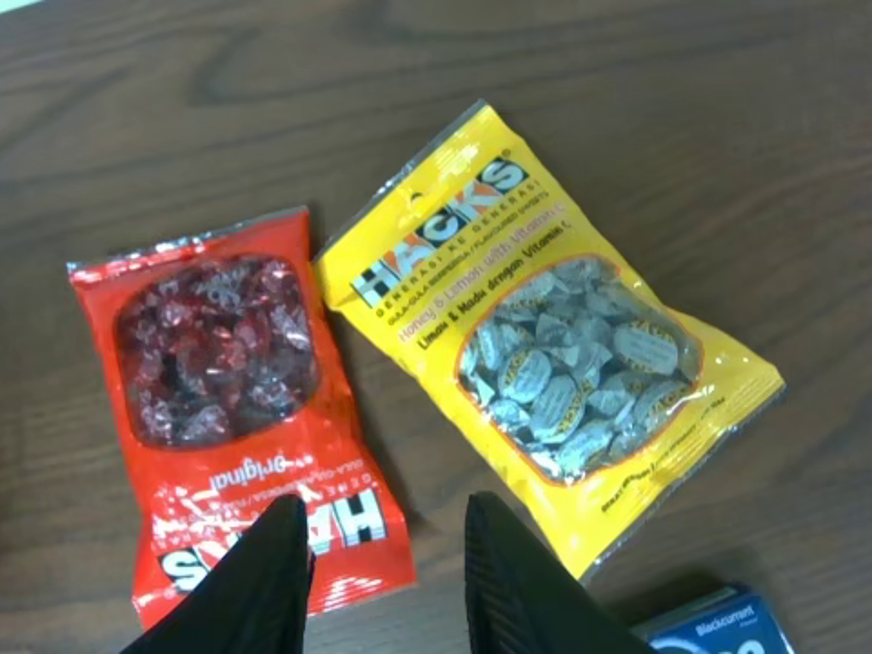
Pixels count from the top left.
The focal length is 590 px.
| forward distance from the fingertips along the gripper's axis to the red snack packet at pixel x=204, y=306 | 6.2 inches |
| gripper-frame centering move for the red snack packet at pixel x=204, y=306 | 2.9 inches left, 1.0 inches down |
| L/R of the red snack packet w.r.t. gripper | left |
